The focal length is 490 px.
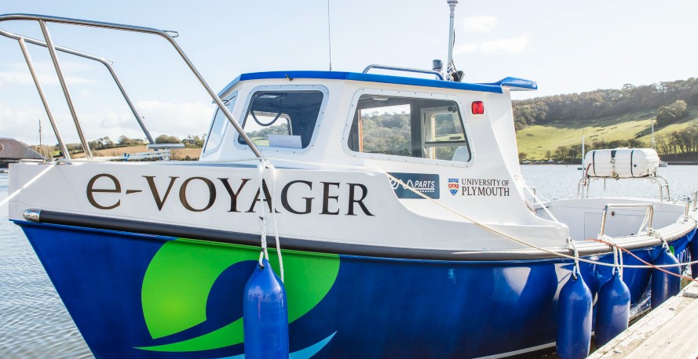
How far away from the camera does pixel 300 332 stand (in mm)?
3476

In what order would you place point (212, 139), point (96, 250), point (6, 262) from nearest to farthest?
1. point (96, 250)
2. point (212, 139)
3. point (6, 262)

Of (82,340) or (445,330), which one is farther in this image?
(82,340)

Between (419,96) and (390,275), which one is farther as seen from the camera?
(419,96)

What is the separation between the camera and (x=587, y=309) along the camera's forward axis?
4230 millimetres

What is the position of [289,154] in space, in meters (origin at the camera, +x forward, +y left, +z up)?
(4.02, 0.49, 0.21)

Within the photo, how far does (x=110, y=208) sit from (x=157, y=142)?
182cm

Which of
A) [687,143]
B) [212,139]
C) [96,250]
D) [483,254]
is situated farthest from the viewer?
[687,143]

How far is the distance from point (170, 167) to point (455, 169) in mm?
2422

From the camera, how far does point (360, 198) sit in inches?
136

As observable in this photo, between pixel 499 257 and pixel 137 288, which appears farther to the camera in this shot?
pixel 499 257

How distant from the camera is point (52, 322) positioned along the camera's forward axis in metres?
7.34

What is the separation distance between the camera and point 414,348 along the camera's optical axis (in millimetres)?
3935

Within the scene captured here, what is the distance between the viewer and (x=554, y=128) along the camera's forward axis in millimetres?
74061

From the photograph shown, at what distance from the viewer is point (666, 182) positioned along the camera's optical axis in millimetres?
7361

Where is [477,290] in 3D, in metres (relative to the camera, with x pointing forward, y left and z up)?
(3.99, -1.04, -0.90)

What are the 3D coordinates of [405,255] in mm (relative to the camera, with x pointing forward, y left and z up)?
(3587, -412, -557)

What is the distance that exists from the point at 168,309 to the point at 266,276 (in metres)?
0.77

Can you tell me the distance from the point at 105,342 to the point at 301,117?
7.34 ft

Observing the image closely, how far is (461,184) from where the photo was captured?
14.3 ft

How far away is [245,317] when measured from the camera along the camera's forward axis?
9.99ft

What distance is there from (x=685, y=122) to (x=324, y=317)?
259 feet

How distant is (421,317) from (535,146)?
72641 millimetres
